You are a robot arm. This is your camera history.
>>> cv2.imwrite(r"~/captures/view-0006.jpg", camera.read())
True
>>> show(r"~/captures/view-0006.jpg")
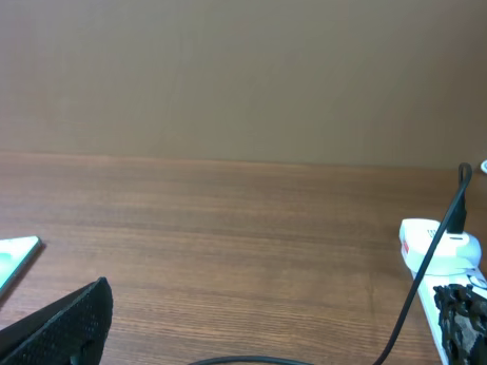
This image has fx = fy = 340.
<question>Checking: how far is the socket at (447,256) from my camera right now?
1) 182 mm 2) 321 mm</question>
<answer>2) 321 mm</answer>
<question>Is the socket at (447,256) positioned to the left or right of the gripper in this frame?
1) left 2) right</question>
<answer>2) right</answer>
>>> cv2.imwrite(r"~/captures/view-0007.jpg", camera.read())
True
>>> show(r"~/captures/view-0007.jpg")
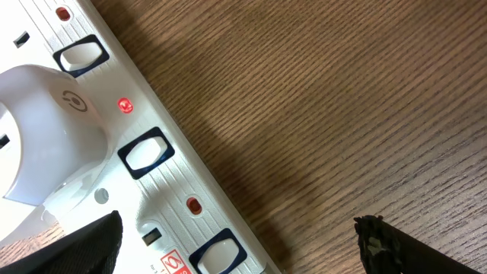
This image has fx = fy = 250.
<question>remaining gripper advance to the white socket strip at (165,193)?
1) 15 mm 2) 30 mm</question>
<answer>1) 15 mm</answer>
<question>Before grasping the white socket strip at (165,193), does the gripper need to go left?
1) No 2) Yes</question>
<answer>2) Yes</answer>
